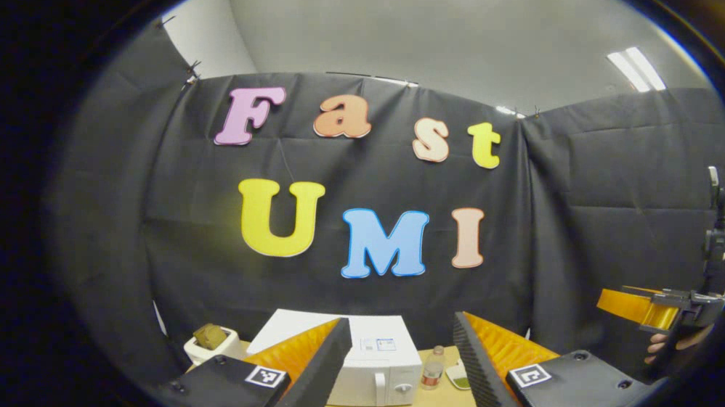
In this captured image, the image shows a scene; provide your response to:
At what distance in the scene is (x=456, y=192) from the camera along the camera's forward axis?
1.029 metres

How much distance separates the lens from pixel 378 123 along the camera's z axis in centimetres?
103.0

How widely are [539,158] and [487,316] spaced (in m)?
1.044

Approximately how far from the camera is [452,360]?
67.7 centimetres

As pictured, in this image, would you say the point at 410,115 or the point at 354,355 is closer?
the point at 354,355

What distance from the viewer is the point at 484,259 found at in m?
0.995

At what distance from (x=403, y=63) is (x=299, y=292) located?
9.060ft

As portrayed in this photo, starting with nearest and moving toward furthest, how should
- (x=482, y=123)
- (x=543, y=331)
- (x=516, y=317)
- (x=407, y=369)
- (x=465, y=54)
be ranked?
(x=407, y=369) → (x=543, y=331) → (x=516, y=317) → (x=482, y=123) → (x=465, y=54)

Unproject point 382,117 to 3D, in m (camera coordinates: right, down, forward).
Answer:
(0.082, -0.472, 1.038)

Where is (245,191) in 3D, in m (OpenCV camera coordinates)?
(-0.489, -0.061, 0.869)

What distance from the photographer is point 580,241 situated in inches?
26.13

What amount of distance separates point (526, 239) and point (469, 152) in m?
0.613

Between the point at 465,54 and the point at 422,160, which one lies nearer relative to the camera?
the point at 422,160

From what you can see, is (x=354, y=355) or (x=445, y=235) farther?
(x=445, y=235)

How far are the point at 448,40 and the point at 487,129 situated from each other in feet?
5.053

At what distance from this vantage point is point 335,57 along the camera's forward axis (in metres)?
2.226

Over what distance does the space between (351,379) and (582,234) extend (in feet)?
3.581

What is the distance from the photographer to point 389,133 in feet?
3.377

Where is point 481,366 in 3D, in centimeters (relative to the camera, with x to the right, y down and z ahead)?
(5.0, 8.6, 7.0)

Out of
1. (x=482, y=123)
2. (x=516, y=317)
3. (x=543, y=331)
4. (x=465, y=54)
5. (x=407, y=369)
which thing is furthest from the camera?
(x=465, y=54)

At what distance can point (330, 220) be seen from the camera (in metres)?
0.926

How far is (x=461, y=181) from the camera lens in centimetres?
104.4

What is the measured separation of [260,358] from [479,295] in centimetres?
113.3
